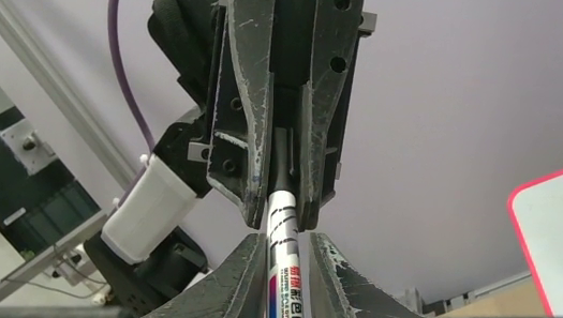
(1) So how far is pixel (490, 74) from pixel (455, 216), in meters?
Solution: 0.227m.
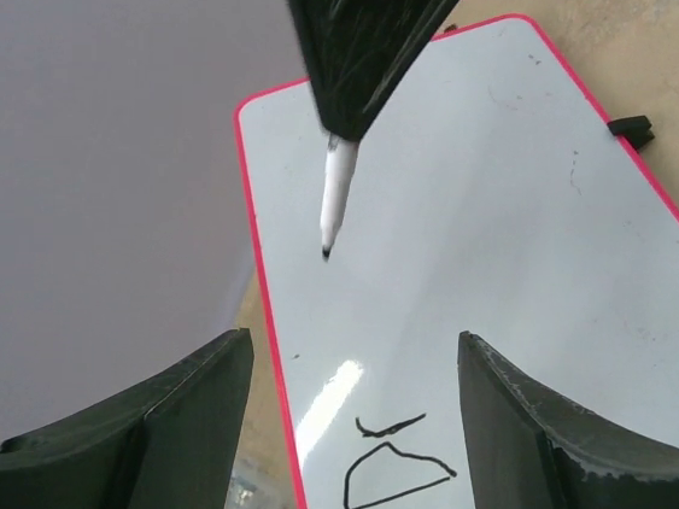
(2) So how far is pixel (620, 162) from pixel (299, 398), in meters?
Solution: 0.288m.
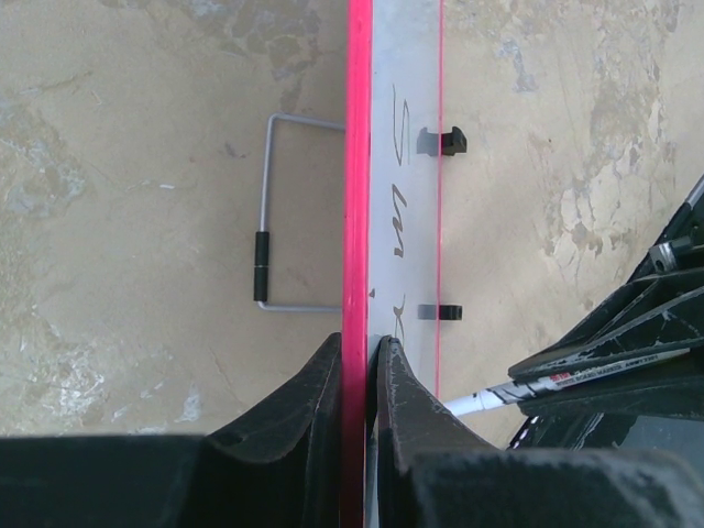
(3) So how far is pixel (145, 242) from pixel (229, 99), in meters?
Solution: 0.123m.
